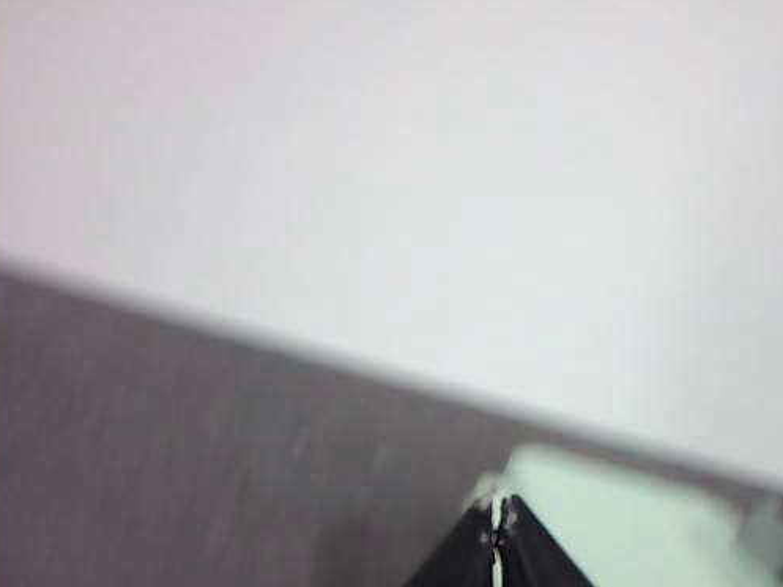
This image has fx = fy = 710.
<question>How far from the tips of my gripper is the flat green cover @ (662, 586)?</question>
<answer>~25.2cm</answer>
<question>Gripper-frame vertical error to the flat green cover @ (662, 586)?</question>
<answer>down by 15.8cm</answer>
